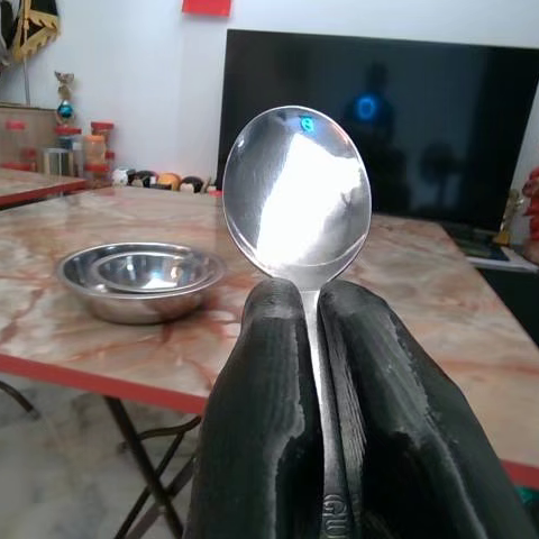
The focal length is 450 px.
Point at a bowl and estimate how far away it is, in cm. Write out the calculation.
Pixel: (109, 303)
Edges: (63, 283), (213, 283)
Span in pixels = 213 − 63 = 150 px
True span ≈ 14.5 cm
Distance = focal length × true span ÷ span in pixels = 450 × 14.5 ÷ 150 = 43.5 cm
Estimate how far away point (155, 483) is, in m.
0.716
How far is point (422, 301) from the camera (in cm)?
59.5
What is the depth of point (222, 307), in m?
0.512
